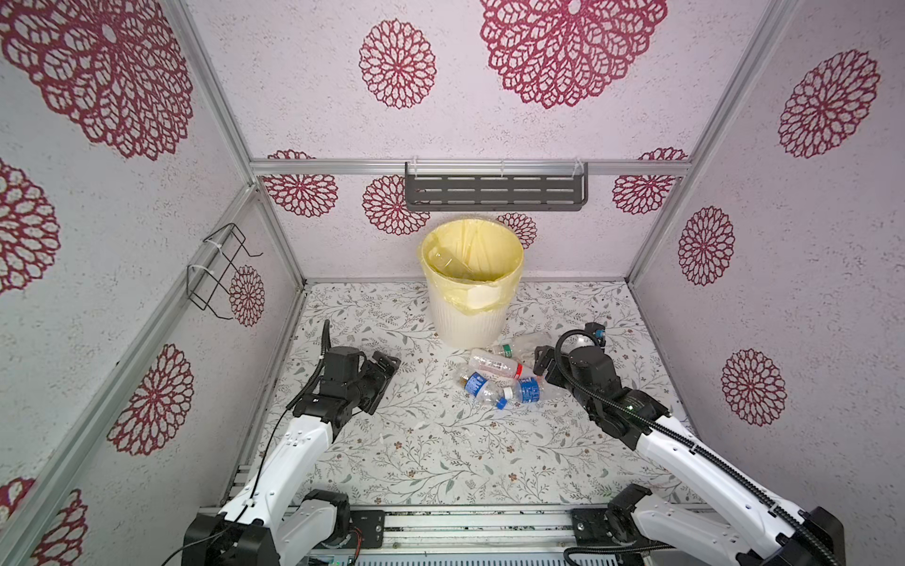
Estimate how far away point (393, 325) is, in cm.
111.1
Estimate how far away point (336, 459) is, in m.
0.851
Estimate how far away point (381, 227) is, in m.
1.113
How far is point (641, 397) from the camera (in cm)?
56.1
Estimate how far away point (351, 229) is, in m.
1.120
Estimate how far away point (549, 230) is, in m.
1.137
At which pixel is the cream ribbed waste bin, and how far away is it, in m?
(447, 322), 1.108 m
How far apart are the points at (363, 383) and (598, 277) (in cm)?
94.9
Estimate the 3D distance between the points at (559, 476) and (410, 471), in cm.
35.3
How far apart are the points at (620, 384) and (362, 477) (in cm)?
60.7
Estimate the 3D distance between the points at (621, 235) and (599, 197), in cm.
17.0
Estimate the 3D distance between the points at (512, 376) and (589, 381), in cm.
38.4
